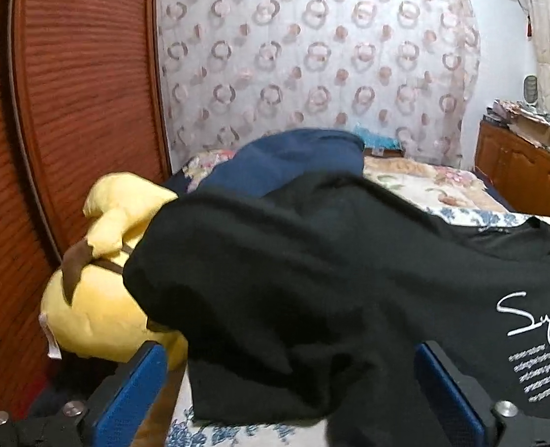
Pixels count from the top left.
Which is farther from the spot the photo was taken from, the point at (56, 324) or the point at (440, 122)?
Answer: the point at (440, 122)
what's the real distance the black T-shirt at pixel (345, 305) to the point at (56, 324)
Answer: about 15.7 inches
For this photo, is the black T-shirt at pixel (345, 305) or the yellow plush toy at pixel (99, 295) closer to the camera?
Answer: the black T-shirt
